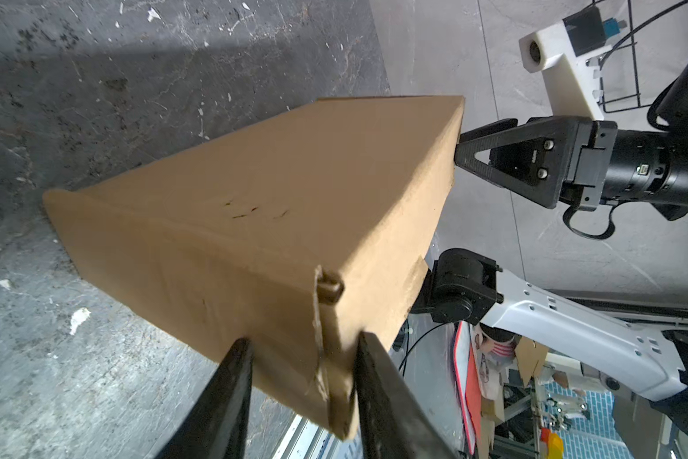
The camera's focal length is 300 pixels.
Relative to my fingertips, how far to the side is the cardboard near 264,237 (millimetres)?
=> left: 11
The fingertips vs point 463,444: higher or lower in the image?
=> higher
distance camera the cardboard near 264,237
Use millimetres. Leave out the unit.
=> 90
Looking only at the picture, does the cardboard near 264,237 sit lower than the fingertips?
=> no
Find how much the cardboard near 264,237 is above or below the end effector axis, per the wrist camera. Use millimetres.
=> up: 34
